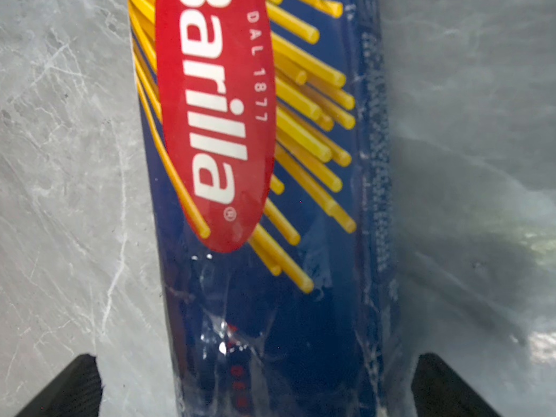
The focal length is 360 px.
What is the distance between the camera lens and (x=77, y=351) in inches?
7.35

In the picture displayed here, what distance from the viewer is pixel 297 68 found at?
0.084m

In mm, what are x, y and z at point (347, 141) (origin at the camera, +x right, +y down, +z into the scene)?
(16, -16, 86)

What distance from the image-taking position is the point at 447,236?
0.113 m

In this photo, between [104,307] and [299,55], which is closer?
[299,55]

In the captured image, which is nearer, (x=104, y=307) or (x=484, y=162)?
(x=484, y=162)

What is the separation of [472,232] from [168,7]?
0.345 feet

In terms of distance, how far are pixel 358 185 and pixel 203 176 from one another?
39mm

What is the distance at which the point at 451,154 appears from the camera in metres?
0.109

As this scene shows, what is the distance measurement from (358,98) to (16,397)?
0.815ft

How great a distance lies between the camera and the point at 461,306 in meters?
0.116

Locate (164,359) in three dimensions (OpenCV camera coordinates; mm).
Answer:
(-51, 62, 165)

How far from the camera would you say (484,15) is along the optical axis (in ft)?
0.324

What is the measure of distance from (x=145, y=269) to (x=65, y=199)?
0.055 m

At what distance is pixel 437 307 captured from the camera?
11.9cm

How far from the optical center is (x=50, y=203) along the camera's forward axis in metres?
0.176

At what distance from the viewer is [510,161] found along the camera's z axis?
0.104 meters

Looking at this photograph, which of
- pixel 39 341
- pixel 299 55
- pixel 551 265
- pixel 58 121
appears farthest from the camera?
pixel 39 341

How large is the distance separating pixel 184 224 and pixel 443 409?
74mm

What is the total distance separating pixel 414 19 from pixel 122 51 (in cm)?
11.5

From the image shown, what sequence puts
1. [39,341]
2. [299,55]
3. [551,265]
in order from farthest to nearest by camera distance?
[39,341] > [551,265] > [299,55]

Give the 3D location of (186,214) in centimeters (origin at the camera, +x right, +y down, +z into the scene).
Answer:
(-2.5, 0.1, 9.4)

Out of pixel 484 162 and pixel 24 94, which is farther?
pixel 24 94
